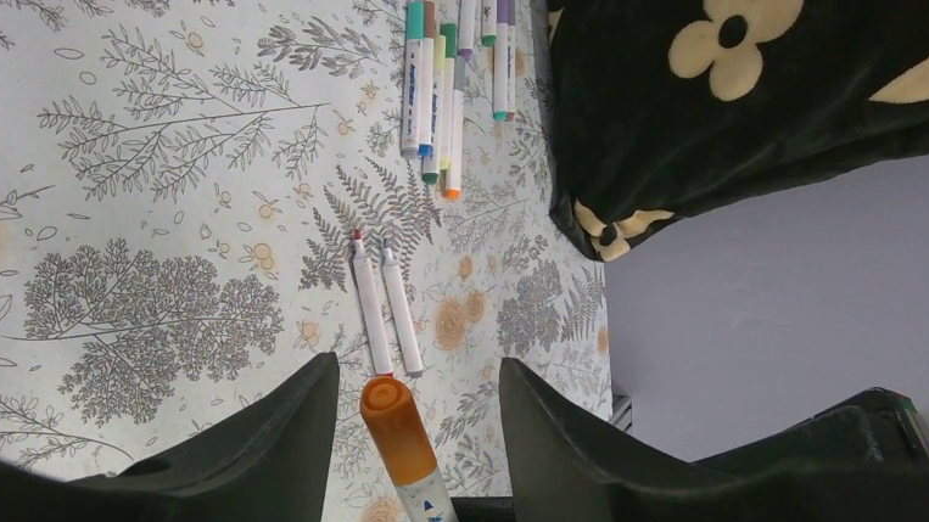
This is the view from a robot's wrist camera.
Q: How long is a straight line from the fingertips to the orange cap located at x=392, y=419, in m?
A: Approx. 0.032 meters.
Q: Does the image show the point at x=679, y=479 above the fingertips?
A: No.
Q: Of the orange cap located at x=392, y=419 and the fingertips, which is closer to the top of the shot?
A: The fingertips.
